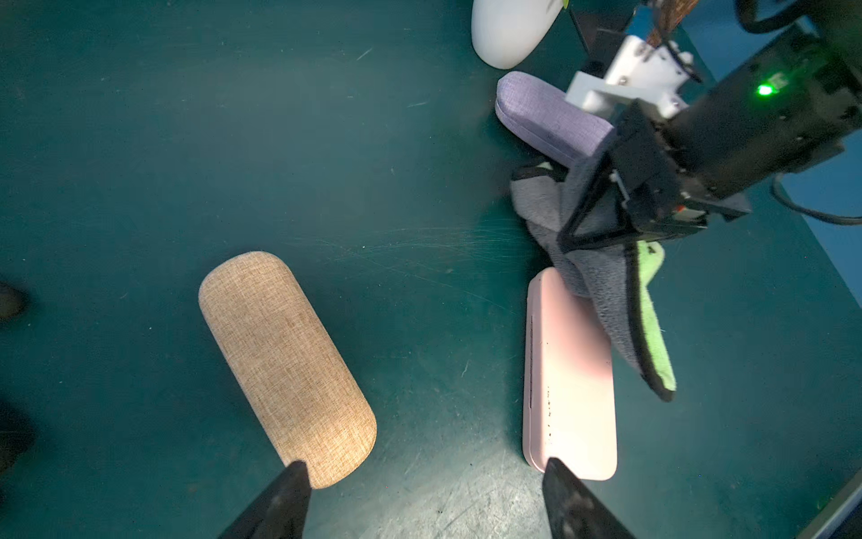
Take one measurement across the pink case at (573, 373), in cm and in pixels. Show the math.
Real size ~ 7.2 cm
Edges: (525, 372), (612, 374)
Apparent size = sqrt((612 - 525)**2 + (374 - 372)**2) = 87 px
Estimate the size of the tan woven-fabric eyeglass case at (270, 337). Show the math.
Real size ~ 15.7 cm
Edges: (227, 260), (348, 473)
Apparent size = sqrt((348 - 227)**2 + (473 - 260)**2) = 245 px
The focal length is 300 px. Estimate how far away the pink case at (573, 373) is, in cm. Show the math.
Depth = focal length * real size / apparent size = 300 * 7.2 / 87 = 24.8 cm
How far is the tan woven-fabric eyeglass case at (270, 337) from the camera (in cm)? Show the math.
Depth = focal length * real size / apparent size = 300 * 15.7 / 245 = 19.2 cm
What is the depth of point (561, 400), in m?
0.24
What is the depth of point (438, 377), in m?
0.25
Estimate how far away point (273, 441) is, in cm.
18.8
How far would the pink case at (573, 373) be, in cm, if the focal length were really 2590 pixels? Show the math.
Depth = focal length * real size / apparent size = 2590 * 7.2 / 87 = 214.3 cm
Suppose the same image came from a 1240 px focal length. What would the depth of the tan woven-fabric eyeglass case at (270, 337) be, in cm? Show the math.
Depth = focal length * real size / apparent size = 1240 * 15.7 / 245 = 79.5 cm
